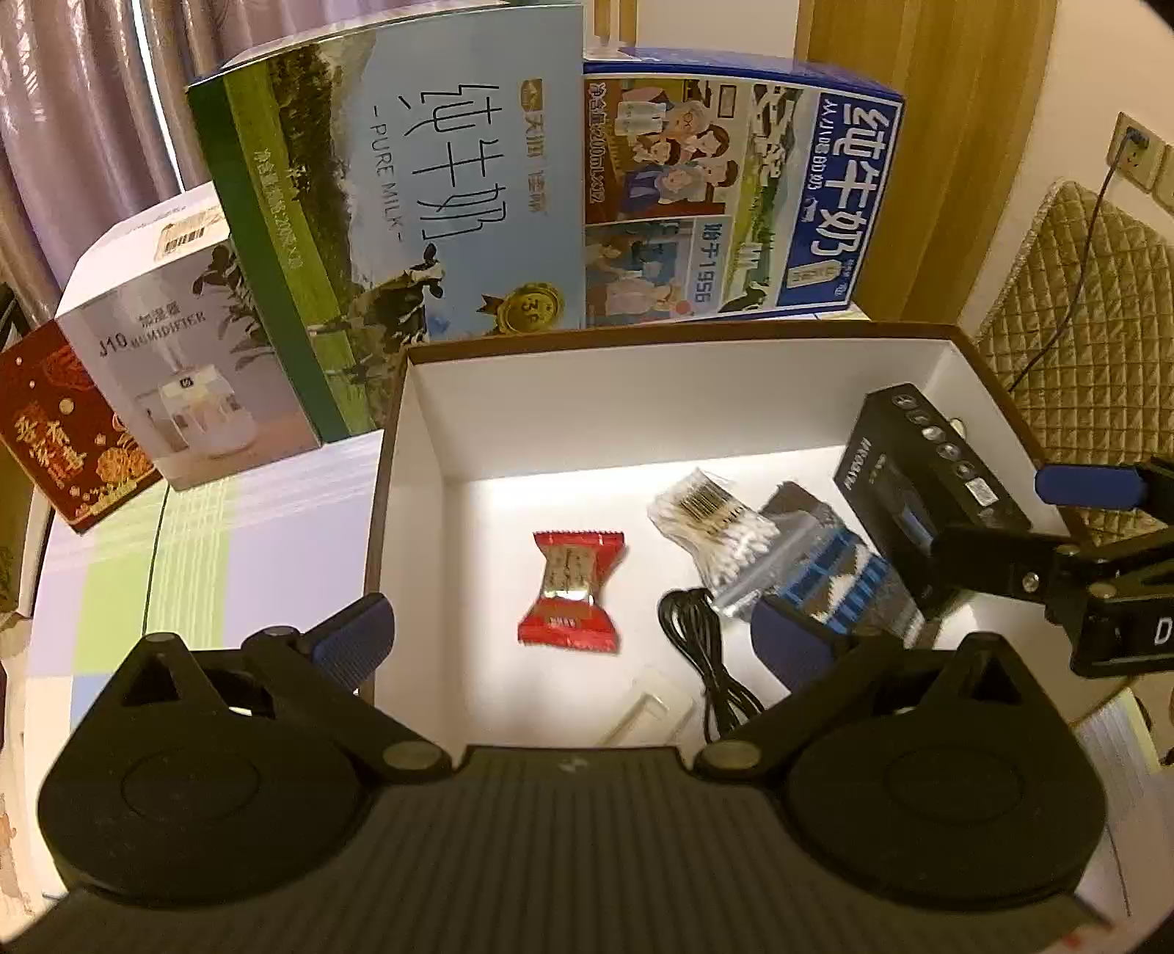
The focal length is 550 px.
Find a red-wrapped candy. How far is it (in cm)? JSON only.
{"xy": [569, 617], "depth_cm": 27.1}
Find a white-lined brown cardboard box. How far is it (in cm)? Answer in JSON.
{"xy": [511, 439], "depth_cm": 32.3}
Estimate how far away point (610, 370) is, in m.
0.29
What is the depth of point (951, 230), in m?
0.59
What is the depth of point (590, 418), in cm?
31.5
